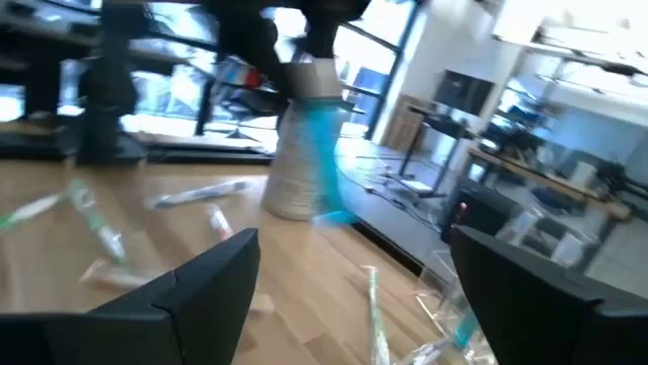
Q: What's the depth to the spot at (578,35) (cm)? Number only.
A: 374.0
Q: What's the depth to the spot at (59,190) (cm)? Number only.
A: 46.3
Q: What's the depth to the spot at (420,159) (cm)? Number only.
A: 435.6
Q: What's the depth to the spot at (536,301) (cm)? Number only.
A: 7.0
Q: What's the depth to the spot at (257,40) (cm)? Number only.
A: 16.5
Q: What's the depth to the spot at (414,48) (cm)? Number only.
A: 488.9
